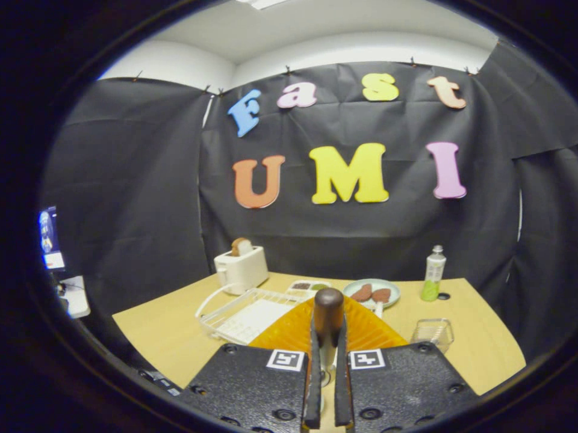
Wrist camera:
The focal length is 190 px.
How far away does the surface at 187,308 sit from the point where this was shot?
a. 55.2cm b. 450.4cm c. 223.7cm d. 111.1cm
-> a
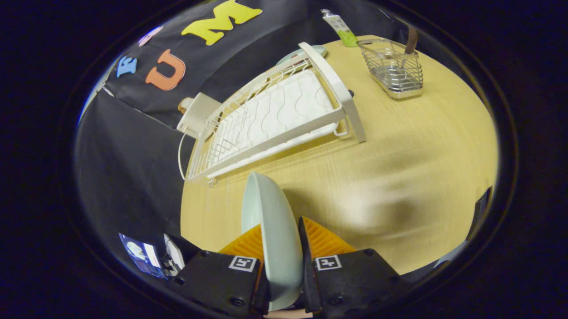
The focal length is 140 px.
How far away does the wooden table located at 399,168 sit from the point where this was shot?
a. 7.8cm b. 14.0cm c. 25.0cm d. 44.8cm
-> b
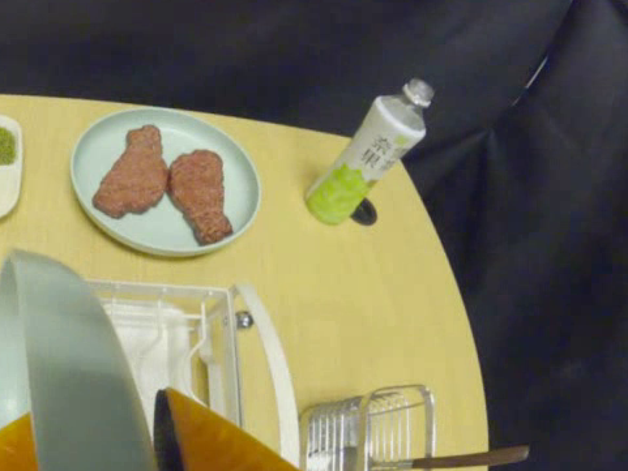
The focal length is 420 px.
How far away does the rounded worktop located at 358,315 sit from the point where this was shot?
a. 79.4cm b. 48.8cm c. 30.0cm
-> b
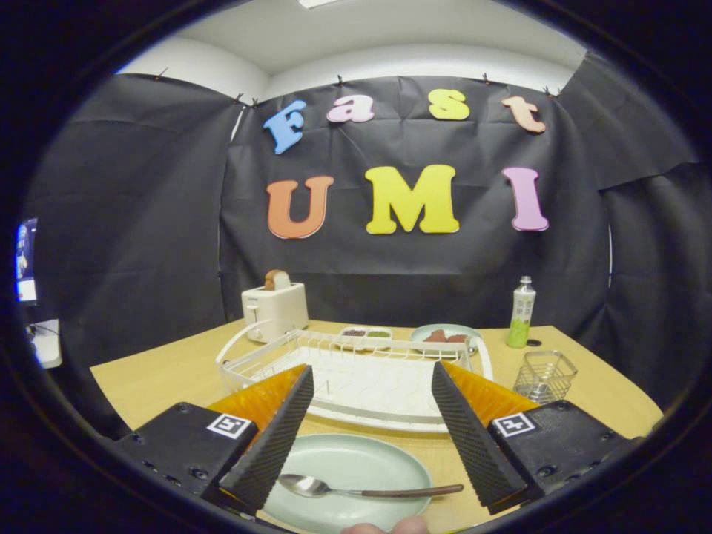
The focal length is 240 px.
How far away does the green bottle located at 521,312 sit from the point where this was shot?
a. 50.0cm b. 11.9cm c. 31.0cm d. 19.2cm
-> a
